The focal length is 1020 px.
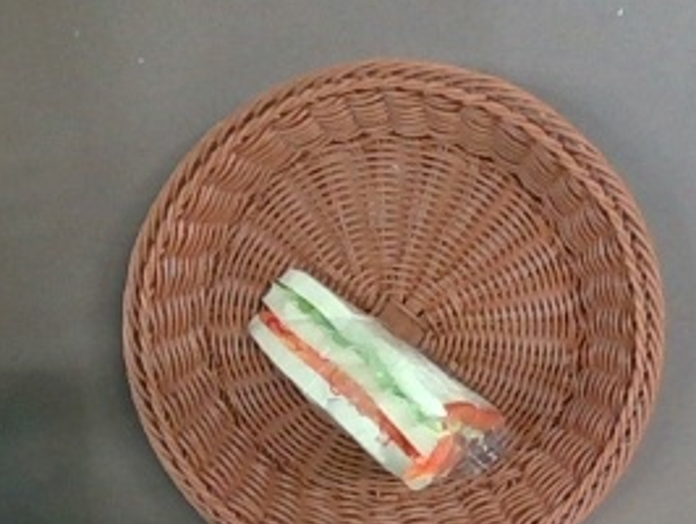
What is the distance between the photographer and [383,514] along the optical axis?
0.59 m

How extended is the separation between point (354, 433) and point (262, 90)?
0.21 m

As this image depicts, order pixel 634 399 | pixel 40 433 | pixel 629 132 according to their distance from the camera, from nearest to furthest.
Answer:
pixel 634 399, pixel 629 132, pixel 40 433

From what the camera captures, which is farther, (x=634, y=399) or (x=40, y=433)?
(x=40, y=433)

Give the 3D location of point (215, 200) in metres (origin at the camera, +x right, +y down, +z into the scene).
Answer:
(-0.071, -0.032, 0.568)

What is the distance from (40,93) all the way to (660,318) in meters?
0.37

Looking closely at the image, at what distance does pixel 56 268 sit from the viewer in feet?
2.02

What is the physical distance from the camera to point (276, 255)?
0.59m

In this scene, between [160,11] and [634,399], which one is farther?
[160,11]

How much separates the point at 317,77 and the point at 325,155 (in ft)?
0.19

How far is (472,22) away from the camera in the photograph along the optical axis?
0.58 metres

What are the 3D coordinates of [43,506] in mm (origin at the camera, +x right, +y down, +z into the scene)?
(-192, 154, 634)

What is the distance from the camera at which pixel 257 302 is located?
1.950ft

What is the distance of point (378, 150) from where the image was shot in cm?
57.9

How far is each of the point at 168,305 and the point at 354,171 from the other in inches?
5.01

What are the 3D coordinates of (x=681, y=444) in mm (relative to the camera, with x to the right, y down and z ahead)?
(204, 110, 601)

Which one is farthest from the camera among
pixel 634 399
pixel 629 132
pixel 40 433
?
pixel 40 433

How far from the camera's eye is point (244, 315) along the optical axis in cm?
59.6

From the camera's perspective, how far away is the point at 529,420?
591 millimetres

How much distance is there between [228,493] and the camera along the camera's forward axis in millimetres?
576

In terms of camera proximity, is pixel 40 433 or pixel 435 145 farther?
pixel 40 433

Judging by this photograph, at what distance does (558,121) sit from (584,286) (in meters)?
0.10
